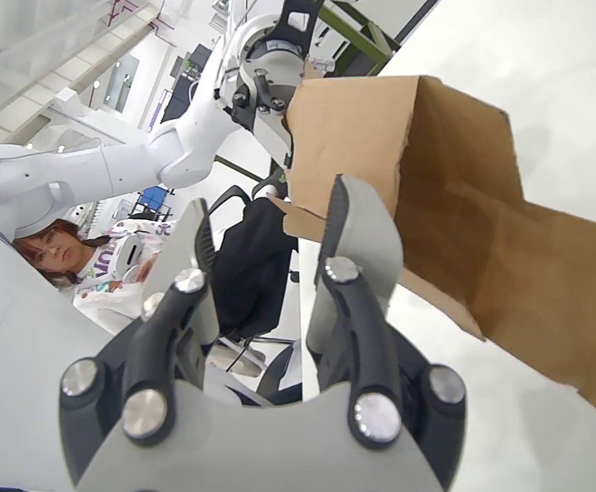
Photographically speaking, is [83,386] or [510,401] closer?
[83,386]

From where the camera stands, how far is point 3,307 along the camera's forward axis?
1.045 feet

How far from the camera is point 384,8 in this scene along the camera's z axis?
1.20 meters

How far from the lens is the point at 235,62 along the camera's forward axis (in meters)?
0.27

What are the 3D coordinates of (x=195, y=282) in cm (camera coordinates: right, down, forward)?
(-2.8, 1.0, 8.4)

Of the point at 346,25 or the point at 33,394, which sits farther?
the point at 346,25

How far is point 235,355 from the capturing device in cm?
101.7

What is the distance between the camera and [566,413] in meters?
0.22

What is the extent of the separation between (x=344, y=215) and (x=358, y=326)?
34 mm

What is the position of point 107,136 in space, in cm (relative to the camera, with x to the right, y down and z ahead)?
(-333.2, -188.1, 489.2)

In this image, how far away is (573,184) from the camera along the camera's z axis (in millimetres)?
250

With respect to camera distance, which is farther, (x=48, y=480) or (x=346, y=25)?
(x=346, y=25)

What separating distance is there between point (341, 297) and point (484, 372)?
10.20 inches

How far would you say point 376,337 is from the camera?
7.4 cm

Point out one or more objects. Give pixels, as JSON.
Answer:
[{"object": "carton", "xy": [452, 196]}]

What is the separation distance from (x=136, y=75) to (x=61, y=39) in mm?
1401

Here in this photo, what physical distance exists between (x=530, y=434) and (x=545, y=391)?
0.107 ft

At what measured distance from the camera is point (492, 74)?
1.117ft
